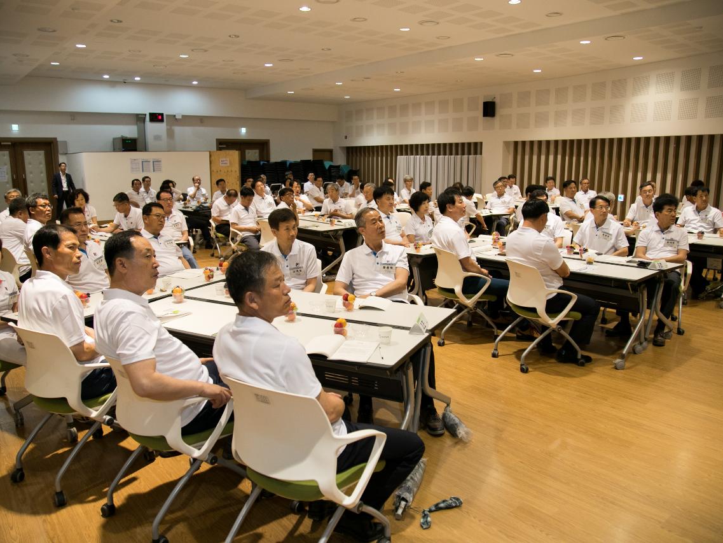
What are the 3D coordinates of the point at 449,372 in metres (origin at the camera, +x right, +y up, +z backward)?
(0.73, -0.84, -4.51)

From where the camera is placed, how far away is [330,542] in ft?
8.29

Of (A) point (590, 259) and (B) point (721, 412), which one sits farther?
(A) point (590, 259)

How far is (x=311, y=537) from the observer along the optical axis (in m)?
2.56

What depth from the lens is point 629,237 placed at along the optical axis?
741cm

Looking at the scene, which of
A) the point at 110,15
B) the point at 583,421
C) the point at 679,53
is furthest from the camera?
the point at 679,53

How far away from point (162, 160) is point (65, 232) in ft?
39.9

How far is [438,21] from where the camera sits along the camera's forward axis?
26.2ft

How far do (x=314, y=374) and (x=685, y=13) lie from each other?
7952 millimetres

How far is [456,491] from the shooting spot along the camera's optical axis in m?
2.92

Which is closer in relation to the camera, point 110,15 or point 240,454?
point 240,454

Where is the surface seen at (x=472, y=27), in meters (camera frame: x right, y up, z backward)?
(1.71, 3.75, -8.38)

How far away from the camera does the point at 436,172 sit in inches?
613

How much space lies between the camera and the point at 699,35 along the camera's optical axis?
27.5ft

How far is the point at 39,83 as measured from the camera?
42.0 feet

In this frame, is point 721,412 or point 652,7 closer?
point 721,412

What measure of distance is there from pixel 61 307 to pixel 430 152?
553 inches

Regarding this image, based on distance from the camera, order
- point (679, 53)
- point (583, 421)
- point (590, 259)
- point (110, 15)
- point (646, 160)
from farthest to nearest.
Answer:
point (646, 160) > point (679, 53) > point (110, 15) > point (590, 259) > point (583, 421)

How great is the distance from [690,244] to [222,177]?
490 inches

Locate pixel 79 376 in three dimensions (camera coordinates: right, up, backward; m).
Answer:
(-1.43, -0.53, -2.71)

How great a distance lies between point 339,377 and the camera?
2777mm

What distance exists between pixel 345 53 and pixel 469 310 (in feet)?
21.8

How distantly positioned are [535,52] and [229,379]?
30.0 ft
